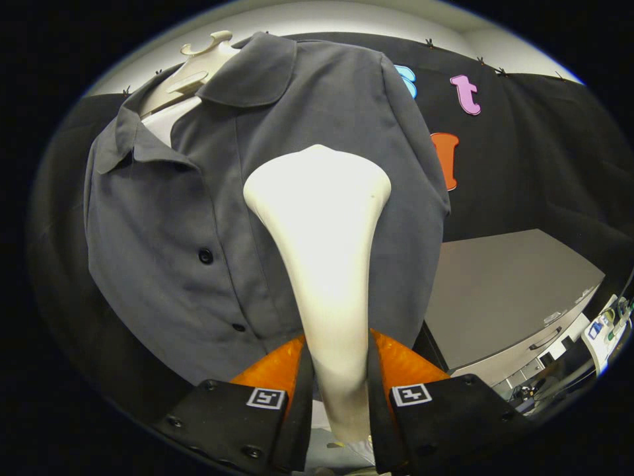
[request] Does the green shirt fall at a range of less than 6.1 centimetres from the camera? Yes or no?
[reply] not found
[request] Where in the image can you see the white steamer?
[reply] column 323, row 264
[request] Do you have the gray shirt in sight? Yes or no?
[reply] yes
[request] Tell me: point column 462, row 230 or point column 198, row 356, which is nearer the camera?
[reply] point column 198, row 356
